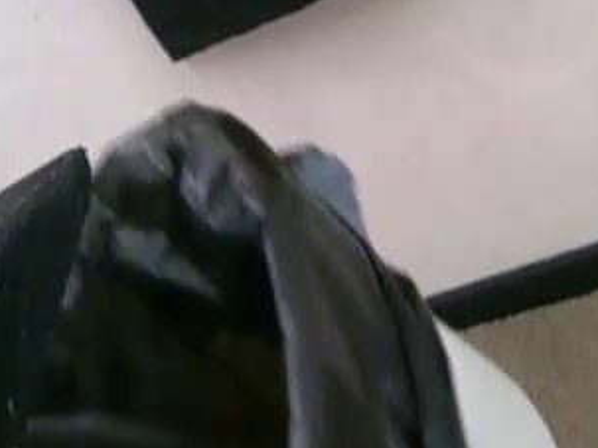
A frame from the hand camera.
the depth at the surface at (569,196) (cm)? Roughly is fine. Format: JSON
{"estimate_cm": 66}
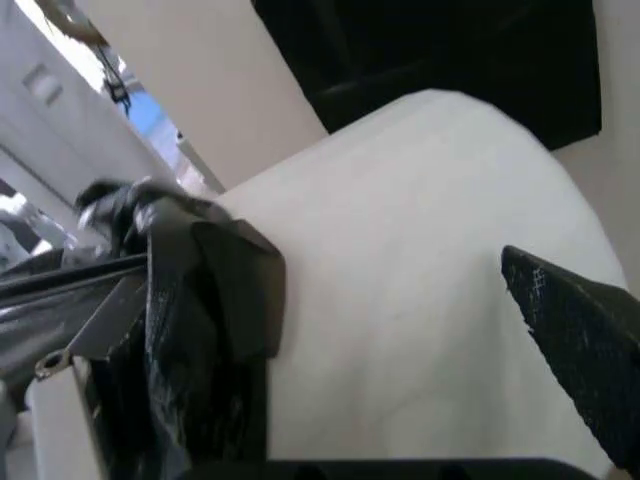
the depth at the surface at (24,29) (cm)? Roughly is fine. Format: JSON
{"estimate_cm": 102}
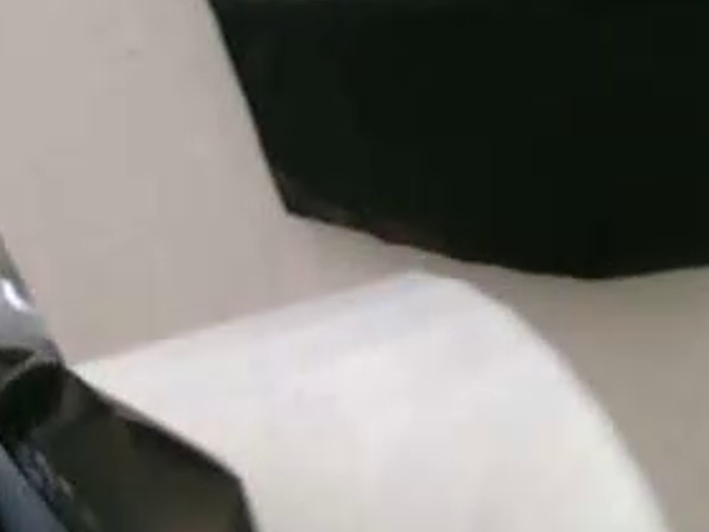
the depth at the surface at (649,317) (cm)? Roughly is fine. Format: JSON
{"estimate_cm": 47}
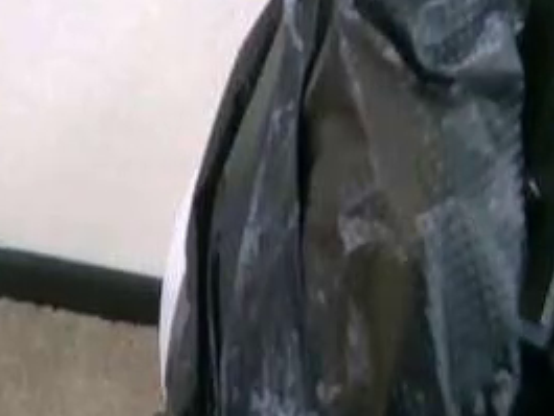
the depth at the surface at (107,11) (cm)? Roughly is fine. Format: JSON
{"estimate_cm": 49}
